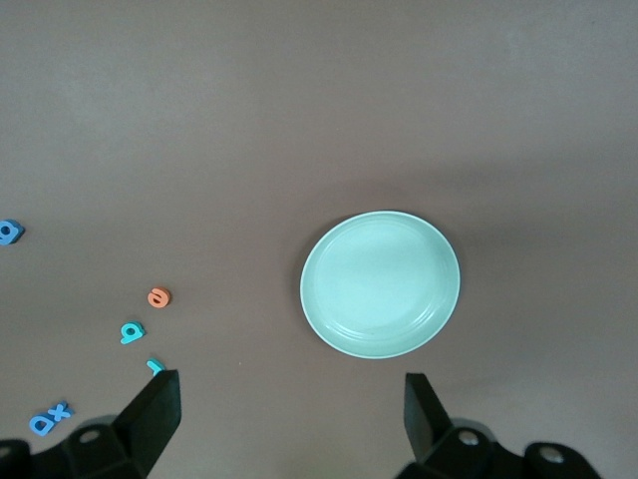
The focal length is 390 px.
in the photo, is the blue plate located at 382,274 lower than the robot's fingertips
no

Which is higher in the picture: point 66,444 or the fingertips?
the fingertips

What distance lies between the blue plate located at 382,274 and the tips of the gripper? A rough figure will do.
around 342 mm

